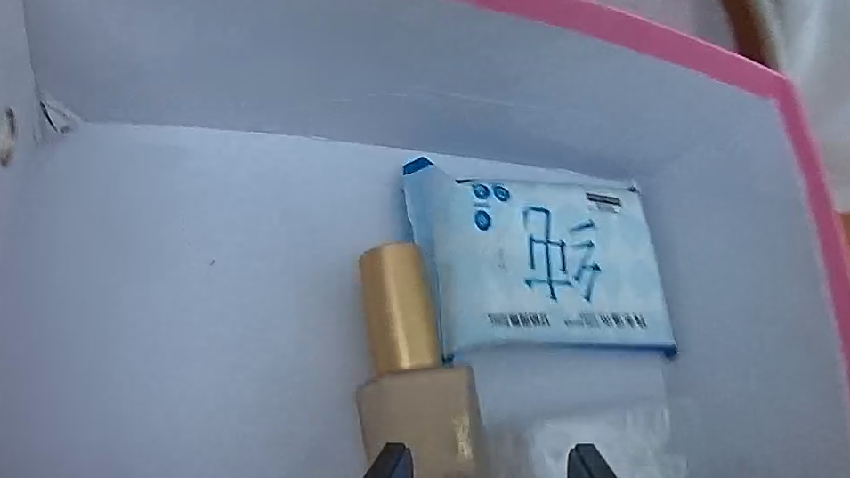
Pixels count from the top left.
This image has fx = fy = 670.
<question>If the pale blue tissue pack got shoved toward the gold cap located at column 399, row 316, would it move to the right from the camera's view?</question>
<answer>No.</answer>
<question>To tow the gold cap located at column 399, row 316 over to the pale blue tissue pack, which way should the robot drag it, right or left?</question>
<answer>Right.</answer>
